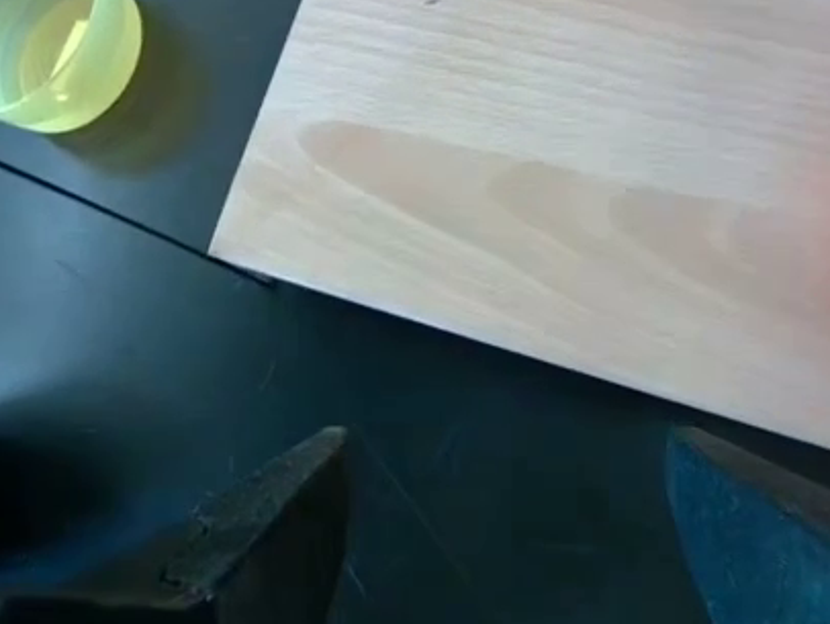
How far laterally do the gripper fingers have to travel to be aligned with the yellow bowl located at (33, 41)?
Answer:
left: 26 cm
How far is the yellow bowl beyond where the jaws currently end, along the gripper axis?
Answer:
about 34 cm
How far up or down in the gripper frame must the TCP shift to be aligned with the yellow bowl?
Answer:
up: 9 cm
